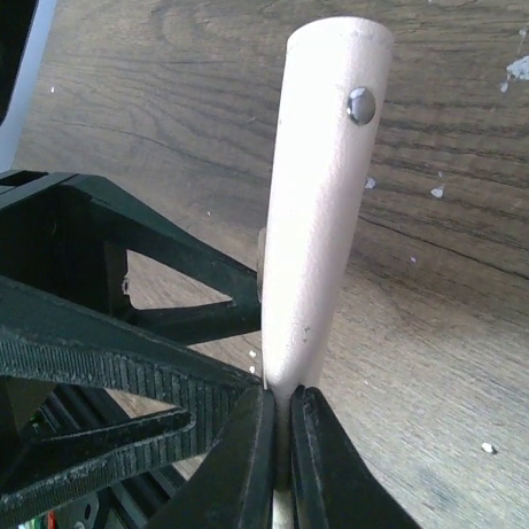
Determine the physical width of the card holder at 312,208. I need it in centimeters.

1.8 centimeters

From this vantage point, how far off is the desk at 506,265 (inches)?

6.7 inches

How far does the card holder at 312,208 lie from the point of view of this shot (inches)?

3.4 inches

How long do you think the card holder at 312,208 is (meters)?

0.070 meters

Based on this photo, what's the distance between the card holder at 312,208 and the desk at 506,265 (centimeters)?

11.7 centimeters

